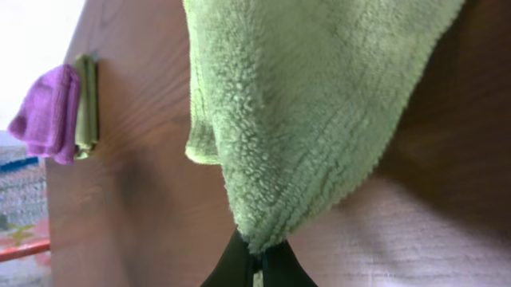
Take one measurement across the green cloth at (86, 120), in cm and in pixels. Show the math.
Physical size ≈ 17.0 cm
Edges: (85, 55), (87, 156)
Size in the image = √((87 - 85)² + (156 - 55)²) = 101 px
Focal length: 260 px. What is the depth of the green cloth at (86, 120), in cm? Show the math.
Depth = focal length · physical size / size in the image = 260 · 17.0 / 101 = 43.8 cm
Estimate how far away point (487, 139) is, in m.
0.094
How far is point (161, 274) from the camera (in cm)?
27.1
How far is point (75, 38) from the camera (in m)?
0.530
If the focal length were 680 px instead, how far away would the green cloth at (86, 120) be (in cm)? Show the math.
Depth = focal length · physical size / size in the image = 680 · 17.0 / 101 = 114.5 cm
